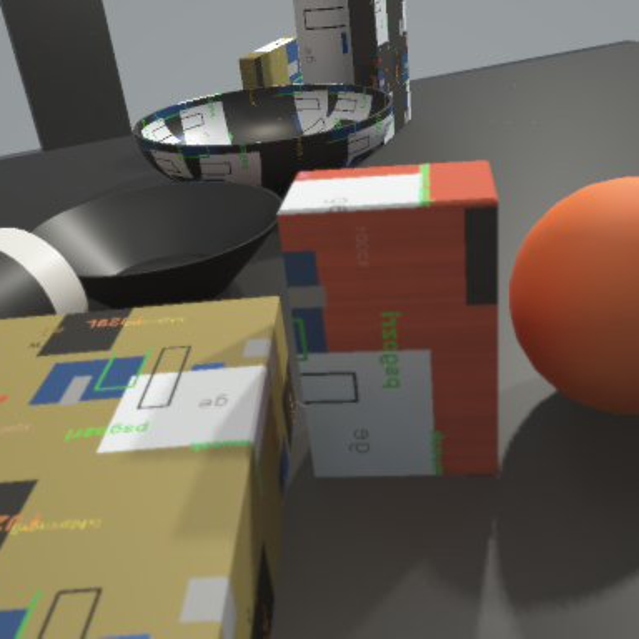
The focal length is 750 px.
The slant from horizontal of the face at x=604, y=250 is 47°.
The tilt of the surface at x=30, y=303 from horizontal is 69°.
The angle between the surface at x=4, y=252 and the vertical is 66°.
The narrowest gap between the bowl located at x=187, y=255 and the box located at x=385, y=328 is 7 cm.
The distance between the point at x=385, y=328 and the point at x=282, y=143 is 21 cm.
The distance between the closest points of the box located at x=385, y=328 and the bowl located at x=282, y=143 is 18 cm.
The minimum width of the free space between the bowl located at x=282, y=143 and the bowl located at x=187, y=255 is 2 cm.
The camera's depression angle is 27°.
